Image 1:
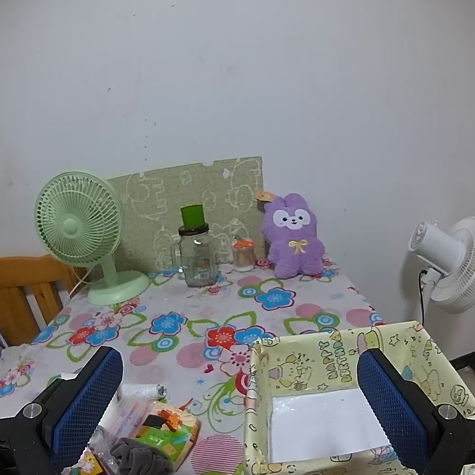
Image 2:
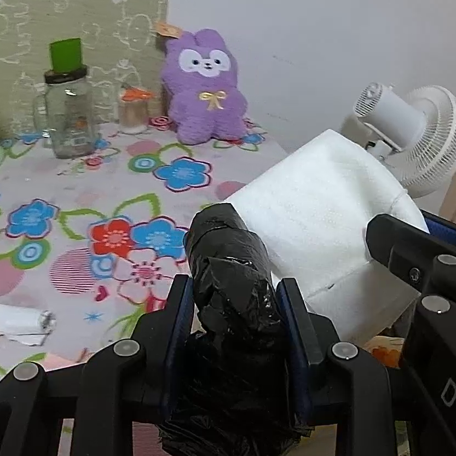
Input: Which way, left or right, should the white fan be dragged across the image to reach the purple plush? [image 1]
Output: left
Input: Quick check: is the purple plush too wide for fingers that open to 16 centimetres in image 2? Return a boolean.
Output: false
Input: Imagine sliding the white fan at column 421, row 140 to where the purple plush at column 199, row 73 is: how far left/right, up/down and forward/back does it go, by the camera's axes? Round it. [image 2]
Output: left: 47 centimetres, up: 8 centimetres, back: 12 centimetres
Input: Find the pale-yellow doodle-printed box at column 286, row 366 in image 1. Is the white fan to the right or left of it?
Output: right
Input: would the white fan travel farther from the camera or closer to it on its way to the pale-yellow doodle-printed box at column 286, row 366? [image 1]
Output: closer
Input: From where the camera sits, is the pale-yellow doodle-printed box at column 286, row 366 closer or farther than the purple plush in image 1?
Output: closer
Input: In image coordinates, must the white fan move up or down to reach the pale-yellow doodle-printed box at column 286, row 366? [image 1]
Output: down
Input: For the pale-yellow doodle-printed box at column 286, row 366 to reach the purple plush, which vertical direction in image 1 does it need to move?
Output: up
